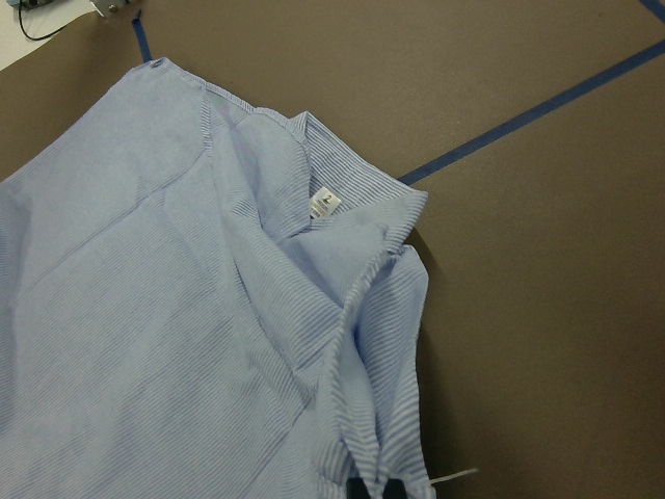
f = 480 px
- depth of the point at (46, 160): 0.493 m
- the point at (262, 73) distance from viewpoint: 0.454 m
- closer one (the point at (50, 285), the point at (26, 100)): the point at (50, 285)
